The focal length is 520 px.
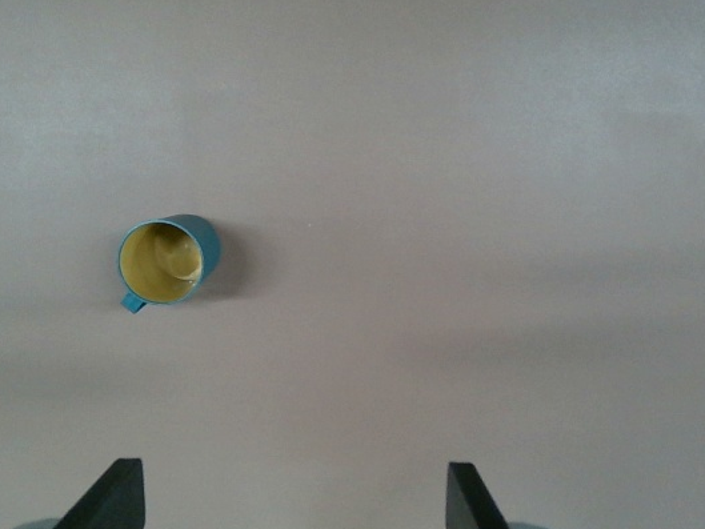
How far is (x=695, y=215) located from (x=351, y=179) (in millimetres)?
385

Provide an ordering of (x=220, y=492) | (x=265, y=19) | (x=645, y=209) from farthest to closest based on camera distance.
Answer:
(x=220, y=492), (x=645, y=209), (x=265, y=19)

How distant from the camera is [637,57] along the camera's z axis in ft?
1.813

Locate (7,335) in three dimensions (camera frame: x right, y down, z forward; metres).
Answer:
(-0.402, 0.082, 0.580)

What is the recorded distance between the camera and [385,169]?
56.4cm

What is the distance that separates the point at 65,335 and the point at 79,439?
133 mm

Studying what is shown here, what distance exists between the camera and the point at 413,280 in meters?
0.587

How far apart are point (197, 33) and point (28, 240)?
29.4cm

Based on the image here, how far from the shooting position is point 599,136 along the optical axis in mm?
566

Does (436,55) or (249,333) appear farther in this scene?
(249,333)

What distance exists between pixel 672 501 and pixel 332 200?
57.2cm

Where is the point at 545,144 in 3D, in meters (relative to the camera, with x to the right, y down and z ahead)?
(0.207, -0.129, 0.565)

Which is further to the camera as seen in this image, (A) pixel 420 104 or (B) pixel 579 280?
(B) pixel 579 280

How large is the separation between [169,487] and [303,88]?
500mm

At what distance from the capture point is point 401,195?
56.9 centimetres

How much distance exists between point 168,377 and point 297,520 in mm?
245

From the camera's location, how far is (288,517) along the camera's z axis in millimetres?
636

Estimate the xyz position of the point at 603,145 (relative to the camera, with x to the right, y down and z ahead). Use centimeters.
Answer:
(27.0, -12.8, 56.8)

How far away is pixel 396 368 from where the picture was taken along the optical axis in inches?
23.82

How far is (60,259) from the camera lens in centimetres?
56.8

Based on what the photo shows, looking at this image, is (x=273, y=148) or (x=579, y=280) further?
(x=579, y=280)

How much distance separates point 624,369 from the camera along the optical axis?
61.5cm

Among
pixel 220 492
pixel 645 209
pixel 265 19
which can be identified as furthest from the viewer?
pixel 220 492
